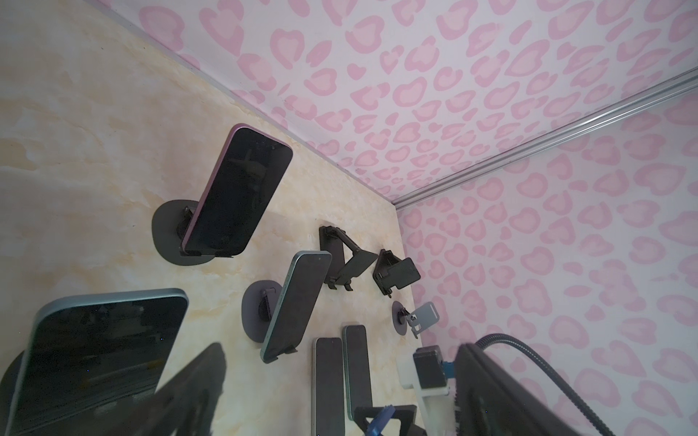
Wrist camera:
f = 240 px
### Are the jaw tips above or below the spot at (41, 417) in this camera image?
above

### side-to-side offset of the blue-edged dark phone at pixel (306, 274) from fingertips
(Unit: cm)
4 centimetres to the left

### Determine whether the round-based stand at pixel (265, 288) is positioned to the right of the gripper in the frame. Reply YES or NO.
NO

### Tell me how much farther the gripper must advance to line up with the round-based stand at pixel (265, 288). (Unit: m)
~0.23 metres

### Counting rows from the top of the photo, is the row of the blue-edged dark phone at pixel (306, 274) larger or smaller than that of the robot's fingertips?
smaller

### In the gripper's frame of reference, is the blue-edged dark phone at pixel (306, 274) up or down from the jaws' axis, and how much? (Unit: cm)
12 centimetres down

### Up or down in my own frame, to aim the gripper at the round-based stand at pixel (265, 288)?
down

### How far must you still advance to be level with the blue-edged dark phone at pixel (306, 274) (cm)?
~19 centimetres

